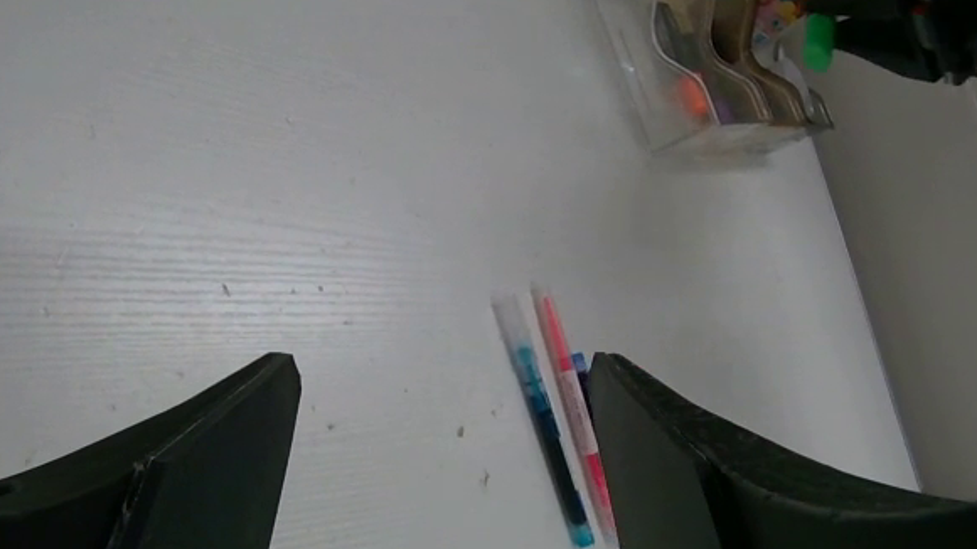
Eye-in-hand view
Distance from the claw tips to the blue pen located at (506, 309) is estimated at 0.219 metres.
